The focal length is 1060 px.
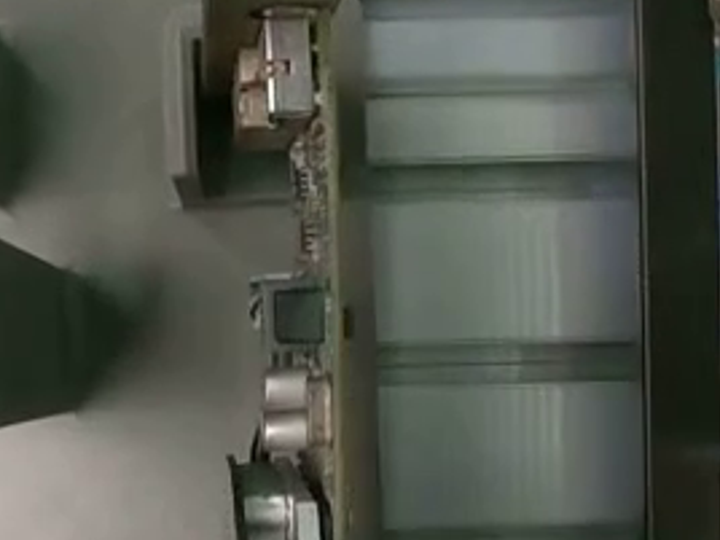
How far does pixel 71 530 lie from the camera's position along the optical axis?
221 millimetres

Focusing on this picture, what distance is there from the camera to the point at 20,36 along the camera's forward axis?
0.229 metres

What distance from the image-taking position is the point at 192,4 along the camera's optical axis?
0.762 feet

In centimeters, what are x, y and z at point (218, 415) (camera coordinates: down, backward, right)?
(3.2, -22.6, -3.1)

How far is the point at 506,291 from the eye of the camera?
23.8 centimetres

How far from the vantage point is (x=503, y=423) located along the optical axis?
0.236 meters

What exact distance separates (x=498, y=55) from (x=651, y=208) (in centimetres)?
4.9

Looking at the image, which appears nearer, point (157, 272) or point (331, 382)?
point (331, 382)

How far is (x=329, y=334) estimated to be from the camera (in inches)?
6.09

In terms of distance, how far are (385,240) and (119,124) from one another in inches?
2.49

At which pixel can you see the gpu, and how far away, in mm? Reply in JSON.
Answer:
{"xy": [315, 294], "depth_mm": 157}

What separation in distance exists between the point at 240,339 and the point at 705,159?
4.00 inches

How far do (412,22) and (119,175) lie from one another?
0.073 meters

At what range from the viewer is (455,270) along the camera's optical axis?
0.781ft

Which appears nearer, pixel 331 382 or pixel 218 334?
pixel 331 382

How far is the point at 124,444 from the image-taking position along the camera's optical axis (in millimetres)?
224

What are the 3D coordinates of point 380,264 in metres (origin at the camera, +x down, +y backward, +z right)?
(-0.001, -0.237, 0.004)
